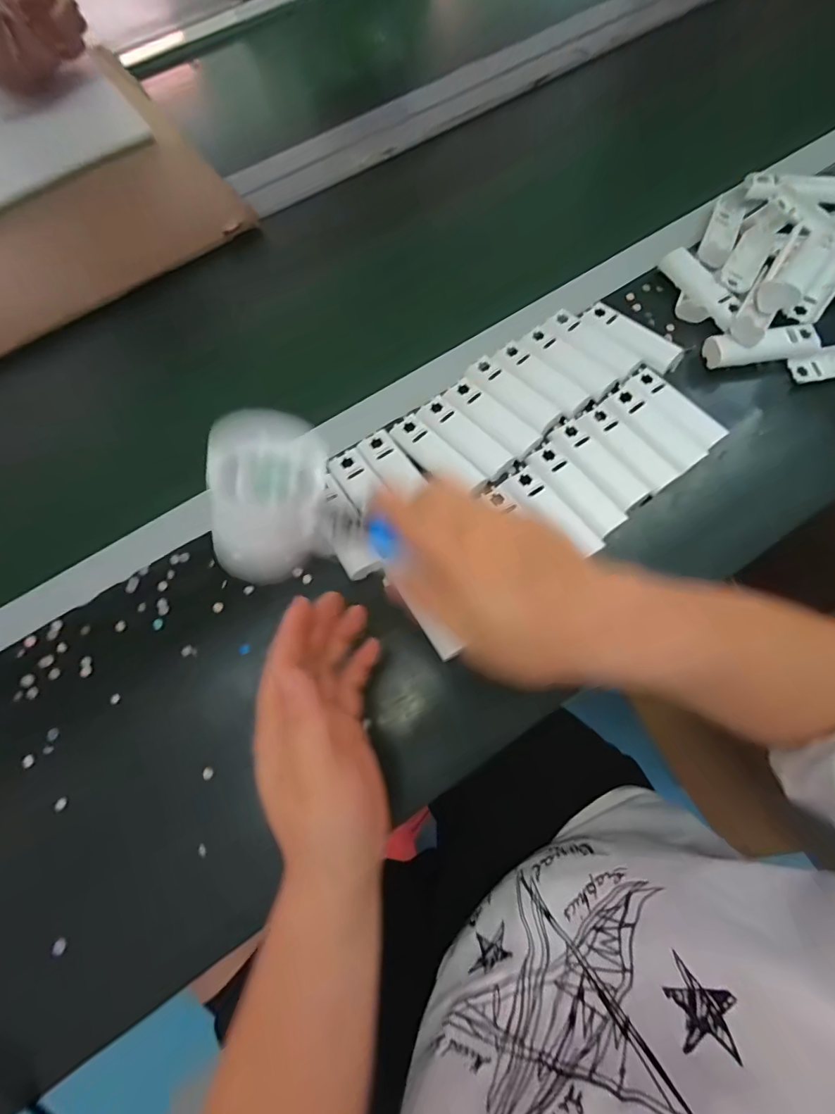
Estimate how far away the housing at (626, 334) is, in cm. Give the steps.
Endpoints: (586, 310), (677, 365)
Physical span ≈ 10.9 cm
Apparent span = √((677 − 586)² + (365 − 310)²) = 106 px
Focal length ≈ 450 px
Depth = focal length × physical span ÷ apparent span = 450 × 10.9 ÷ 106 = 46.3 cm
